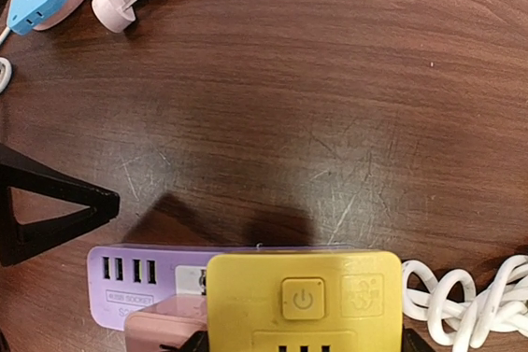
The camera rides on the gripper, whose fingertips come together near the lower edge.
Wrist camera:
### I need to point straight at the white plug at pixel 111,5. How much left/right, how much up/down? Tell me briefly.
Approximately 14 centimetres left and 13 centimetres up.

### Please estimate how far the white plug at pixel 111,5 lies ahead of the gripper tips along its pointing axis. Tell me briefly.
15 centimetres in the pointing direction.

